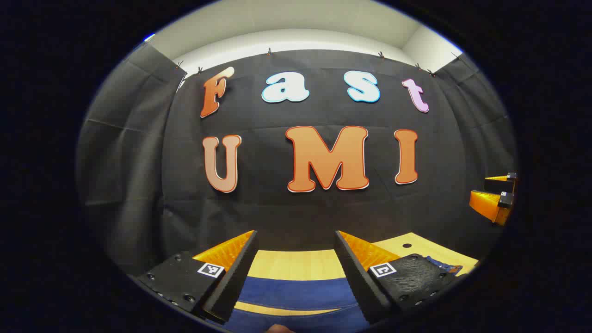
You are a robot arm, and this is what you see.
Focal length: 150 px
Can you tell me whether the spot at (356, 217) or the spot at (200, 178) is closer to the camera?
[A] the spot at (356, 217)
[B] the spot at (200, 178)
A

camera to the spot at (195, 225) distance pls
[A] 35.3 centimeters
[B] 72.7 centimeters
B

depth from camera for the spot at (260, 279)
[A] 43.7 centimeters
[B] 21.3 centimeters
A

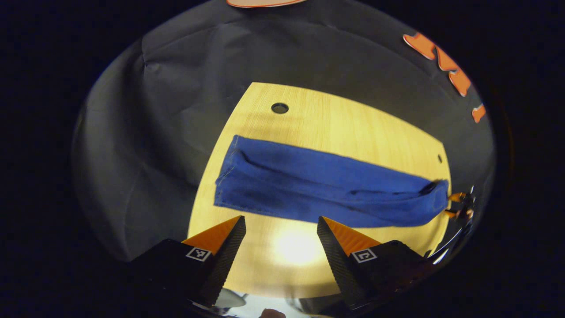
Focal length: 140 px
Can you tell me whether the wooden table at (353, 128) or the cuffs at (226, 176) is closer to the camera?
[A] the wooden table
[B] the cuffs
B

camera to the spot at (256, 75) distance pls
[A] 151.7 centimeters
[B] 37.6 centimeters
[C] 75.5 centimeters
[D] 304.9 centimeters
B

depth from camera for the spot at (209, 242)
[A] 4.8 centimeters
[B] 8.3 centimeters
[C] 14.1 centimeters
B

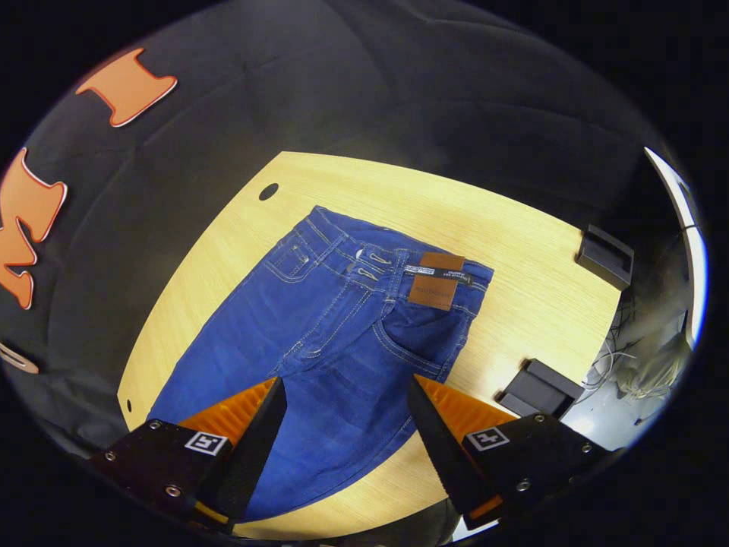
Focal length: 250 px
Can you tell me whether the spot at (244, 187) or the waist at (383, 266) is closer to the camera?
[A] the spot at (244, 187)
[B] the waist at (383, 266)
B

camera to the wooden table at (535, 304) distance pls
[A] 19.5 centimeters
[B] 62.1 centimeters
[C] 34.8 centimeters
A

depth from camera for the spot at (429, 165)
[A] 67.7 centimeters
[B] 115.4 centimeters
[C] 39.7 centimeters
A

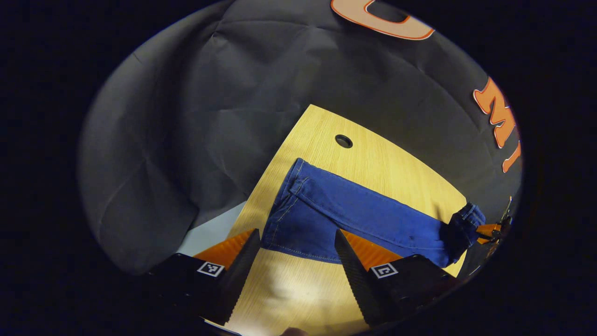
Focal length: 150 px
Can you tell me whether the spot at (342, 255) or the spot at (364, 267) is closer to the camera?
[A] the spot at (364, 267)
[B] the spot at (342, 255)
A

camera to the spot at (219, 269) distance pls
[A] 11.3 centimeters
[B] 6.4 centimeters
B

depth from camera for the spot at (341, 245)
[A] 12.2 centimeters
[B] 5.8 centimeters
A

